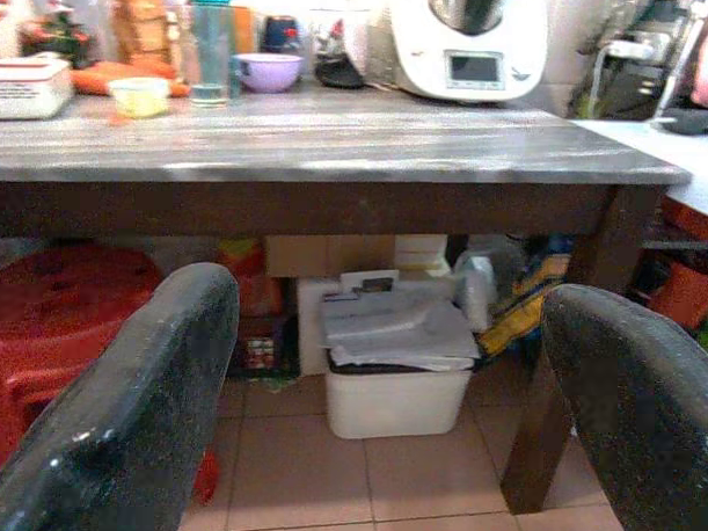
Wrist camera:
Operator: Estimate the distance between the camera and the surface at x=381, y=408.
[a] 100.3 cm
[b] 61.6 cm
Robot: a
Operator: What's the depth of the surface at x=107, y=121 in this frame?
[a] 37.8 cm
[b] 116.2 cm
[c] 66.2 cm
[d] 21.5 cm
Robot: c
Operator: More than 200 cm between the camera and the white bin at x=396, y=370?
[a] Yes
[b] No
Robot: b
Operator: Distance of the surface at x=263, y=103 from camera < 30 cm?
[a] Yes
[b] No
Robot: b
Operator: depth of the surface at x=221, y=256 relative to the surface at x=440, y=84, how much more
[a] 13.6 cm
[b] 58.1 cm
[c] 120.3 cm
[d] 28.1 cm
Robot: d
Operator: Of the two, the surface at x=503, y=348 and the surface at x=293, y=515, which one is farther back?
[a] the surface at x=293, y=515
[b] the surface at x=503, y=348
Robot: b
